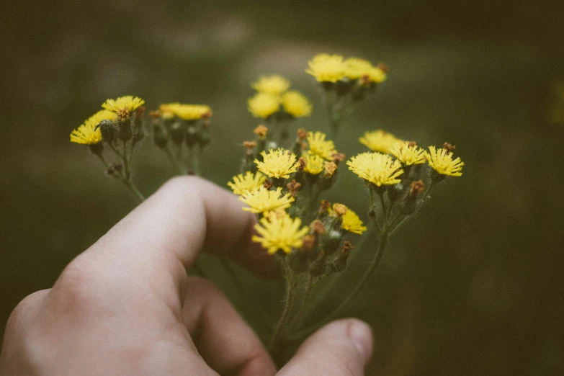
[request] The yellow flower at pixel (376, 168) vs the flower cluster at pixel (277, 100), which is nearer the lens?
[reply] yellow flower
[request] Looking at the picture, what's the actual width of the flower cluster at pixel (277, 100)? (in centimetres) Leave out the unit.
[reply] 2.1
[request] how long the yellow flower at pixel (376, 168) in real life
(in centimetres) Leave out the unit.
[reply] 1.5
